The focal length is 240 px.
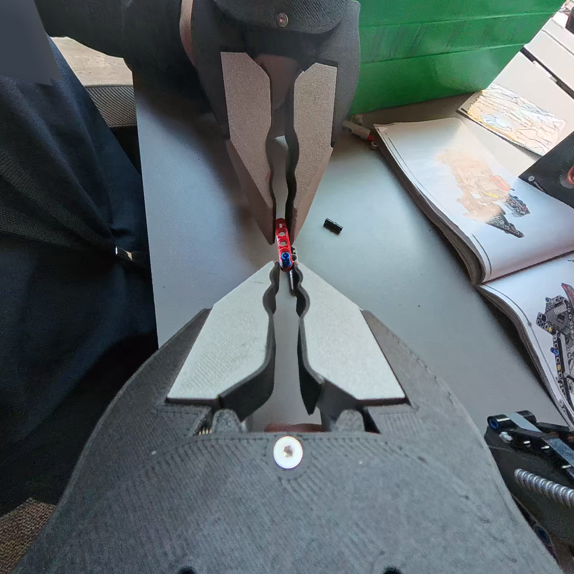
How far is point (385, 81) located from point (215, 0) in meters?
0.20

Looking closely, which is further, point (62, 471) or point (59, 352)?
point (62, 471)

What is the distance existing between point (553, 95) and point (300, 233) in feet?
1.52

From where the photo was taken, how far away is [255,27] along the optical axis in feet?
0.40

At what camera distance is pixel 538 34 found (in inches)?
16.88

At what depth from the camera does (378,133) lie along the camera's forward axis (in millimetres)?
250

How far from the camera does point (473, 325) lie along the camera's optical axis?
18.4 centimetres

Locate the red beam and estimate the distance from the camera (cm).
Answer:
(282, 237), 15.1 cm

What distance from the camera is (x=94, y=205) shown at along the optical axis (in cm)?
18.3

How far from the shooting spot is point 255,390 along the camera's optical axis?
69 mm

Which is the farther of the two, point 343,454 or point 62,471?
point 62,471

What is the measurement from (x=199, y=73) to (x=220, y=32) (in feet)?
0.07

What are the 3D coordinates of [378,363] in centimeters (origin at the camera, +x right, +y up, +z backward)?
(2.8, -2.4, -7.4)

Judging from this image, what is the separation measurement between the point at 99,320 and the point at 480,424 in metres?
0.27

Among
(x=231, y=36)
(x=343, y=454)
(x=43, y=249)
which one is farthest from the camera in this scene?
(x=43, y=249)

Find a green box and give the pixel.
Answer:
(450, 53)

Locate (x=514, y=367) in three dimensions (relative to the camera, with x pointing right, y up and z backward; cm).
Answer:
(16.4, -5.8, -17.4)

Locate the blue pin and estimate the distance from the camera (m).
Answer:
[285, 256], 0.143 m

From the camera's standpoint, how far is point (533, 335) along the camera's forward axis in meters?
0.17

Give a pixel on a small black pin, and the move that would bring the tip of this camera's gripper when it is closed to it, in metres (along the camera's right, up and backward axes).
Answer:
[333, 225], offset (0.039, 0.038, -0.049)

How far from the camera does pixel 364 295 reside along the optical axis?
0.18 m
